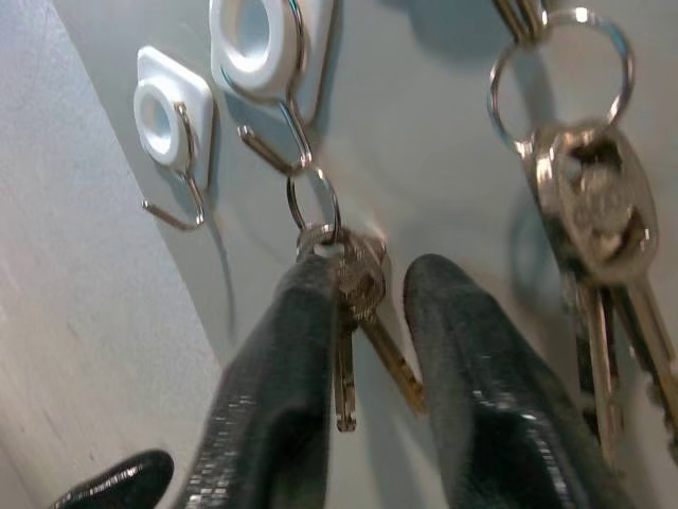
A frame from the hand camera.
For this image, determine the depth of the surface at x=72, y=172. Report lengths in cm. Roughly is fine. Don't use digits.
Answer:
Twenty-four centimetres
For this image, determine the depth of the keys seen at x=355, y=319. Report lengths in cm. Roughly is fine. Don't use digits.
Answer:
Eleven centimetres
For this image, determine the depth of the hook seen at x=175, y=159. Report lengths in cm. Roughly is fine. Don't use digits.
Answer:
Fifteen centimetres
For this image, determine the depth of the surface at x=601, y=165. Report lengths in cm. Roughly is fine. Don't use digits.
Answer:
Seven centimetres
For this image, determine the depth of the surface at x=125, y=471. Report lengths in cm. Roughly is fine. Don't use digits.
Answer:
Seventeen centimetres
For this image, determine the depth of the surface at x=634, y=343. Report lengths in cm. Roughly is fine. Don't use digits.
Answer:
Seven centimetres
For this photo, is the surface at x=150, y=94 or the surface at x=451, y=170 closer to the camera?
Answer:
The surface at x=451, y=170
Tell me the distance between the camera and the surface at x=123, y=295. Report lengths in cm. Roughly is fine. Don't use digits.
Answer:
Twenty-four centimetres
